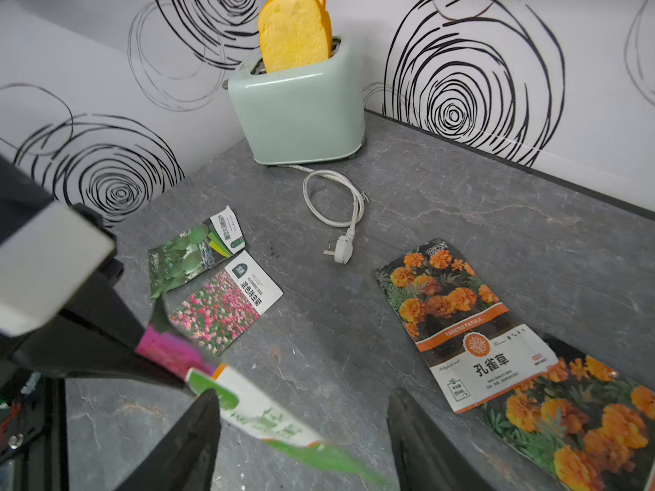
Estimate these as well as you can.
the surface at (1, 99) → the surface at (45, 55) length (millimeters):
104
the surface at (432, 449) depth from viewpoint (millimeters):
69
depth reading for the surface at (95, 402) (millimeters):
349
